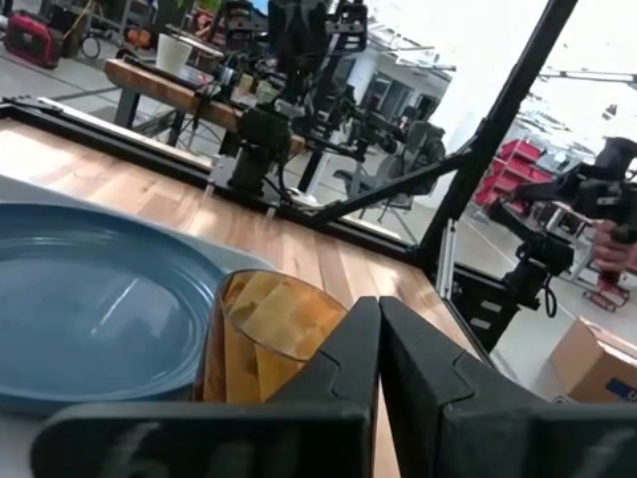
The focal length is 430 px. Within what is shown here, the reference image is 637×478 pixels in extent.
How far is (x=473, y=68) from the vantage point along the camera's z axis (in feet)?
15.346

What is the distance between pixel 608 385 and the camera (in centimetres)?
246.2

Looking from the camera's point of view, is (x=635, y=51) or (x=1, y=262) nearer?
(x=1, y=262)

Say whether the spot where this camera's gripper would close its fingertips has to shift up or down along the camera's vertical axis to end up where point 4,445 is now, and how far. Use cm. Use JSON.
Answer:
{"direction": "down", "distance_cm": 9.1}

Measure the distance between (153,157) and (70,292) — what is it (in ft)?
1.356

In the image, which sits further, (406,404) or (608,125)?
(608,125)

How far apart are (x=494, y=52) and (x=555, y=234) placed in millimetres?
4490

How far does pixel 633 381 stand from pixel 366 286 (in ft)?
8.691

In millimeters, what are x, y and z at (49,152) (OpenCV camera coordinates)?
(-382, -124, 631)

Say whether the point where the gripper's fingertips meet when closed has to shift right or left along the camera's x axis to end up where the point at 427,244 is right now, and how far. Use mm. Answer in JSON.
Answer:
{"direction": "right", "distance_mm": 197}

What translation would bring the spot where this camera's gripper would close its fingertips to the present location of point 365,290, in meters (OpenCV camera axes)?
(0.054, 0.056, 0.525)

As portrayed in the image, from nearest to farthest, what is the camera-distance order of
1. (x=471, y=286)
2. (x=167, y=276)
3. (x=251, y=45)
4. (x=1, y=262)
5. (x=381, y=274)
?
(x=1, y=262) < (x=167, y=276) < (x=251, y=45) < (x=381, y=274) < (x=471, y=286)

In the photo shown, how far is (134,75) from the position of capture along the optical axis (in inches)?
64.92

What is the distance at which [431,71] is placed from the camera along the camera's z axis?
475.4 centimetres

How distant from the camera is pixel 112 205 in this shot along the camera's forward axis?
557 mm

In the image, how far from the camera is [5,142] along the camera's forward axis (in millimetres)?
600

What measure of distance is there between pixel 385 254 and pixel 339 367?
0.760m

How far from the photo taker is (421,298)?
2.272 feet

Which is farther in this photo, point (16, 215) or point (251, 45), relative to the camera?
point (251, 45)

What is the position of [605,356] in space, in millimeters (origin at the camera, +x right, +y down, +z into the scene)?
(1710, 700, 2437)

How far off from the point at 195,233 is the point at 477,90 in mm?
4873

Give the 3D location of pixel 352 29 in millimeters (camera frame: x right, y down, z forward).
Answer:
(46, -277, 569)

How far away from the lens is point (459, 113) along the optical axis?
4840mm

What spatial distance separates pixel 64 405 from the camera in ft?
0.828

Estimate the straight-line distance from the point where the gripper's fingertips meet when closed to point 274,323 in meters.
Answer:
0.148

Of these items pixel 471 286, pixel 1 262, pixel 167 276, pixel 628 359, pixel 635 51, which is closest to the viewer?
pixel 1 262

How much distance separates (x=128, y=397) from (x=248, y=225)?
419mm
